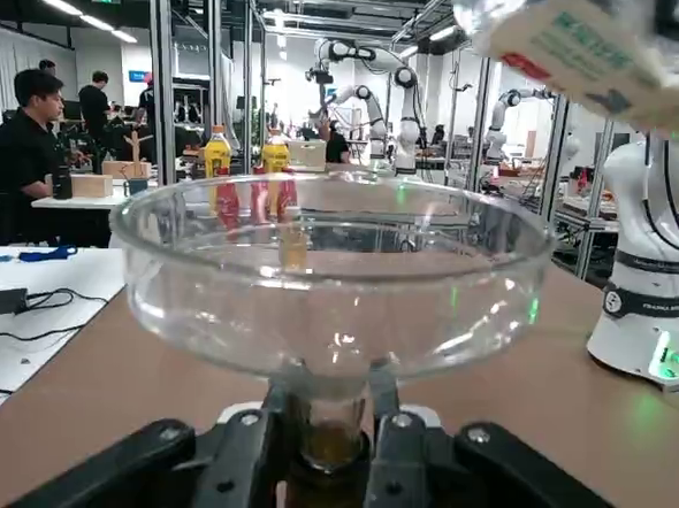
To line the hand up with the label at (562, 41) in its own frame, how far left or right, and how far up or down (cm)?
Right 8.9 centimetres; up 12.7 centimetres
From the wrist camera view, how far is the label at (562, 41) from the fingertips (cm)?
Approx. 16.1 centimetres
